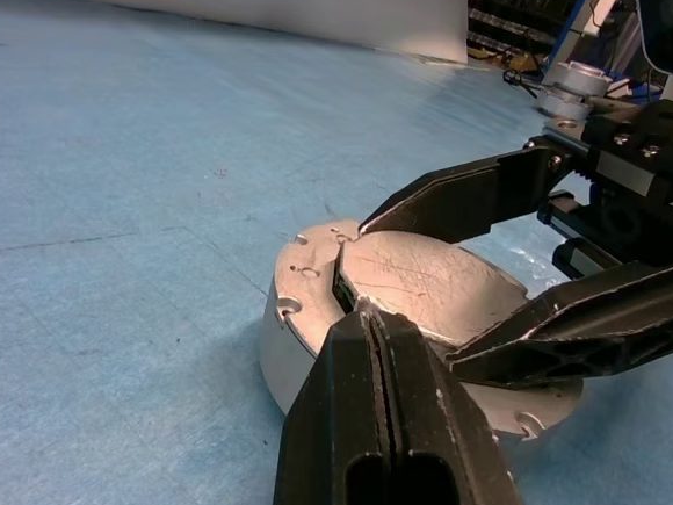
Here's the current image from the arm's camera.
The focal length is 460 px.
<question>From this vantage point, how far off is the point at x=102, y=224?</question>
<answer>From the lens, the point at x=102, y=224 is about 183 mm away.</answer>
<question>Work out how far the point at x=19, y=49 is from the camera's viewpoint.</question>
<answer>In camera coordinates, the point at x=19, y=49 has a depth of 328 mm.</answer>
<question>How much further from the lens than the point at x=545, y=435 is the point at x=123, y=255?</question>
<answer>The range offset of the point at x=123, y=255 beyond the point at x=545, y=435 is 73 mm.</answer>
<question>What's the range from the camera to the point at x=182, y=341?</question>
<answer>The z-distance from the camera to the point at x=182, y=341 is 144 mm.</answer>
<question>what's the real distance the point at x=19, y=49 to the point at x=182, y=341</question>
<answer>Between the point at x=19, y=49 and the point at x=182, y=341, the distance is 312 mm.</answer>
